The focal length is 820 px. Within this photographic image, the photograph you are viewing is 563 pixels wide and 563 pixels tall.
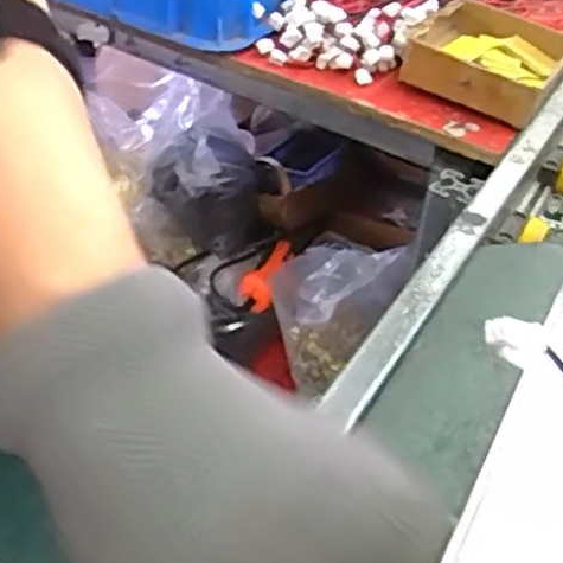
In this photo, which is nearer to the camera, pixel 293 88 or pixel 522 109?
pixel 522 109

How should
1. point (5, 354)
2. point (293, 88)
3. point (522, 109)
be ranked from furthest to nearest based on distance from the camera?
point (293, 88)
point (522, 109)
point (5, 354)

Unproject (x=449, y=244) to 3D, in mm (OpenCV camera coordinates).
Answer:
(119, -27, 576)

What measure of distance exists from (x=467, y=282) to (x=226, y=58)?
39.1 cm

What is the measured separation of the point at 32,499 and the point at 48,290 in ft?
3.839

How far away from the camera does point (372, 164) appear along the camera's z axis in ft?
4.065

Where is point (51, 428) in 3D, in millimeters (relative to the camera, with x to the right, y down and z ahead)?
(-47, 29, 175)

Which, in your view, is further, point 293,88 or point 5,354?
point 293,88

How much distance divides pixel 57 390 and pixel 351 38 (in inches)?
26.68

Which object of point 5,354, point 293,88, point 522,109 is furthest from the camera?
point 293,88

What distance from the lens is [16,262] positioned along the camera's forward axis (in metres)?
0.186

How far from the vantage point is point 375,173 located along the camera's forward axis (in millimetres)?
1237

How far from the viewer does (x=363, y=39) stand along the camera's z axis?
2.592ft

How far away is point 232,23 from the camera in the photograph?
810 millimetres

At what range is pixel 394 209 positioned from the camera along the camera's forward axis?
47.63 inches

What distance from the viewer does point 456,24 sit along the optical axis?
86.7 centimetres

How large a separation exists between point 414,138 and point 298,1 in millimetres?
209

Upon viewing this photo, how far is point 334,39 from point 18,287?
0.665 metres

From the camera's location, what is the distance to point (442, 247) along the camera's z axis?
57.3cm

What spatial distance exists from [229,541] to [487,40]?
788 mm

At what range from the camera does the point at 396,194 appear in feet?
3.962

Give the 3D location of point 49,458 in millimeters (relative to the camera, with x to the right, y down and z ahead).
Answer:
(-47, 35, 177)

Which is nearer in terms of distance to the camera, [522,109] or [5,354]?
[5,354]
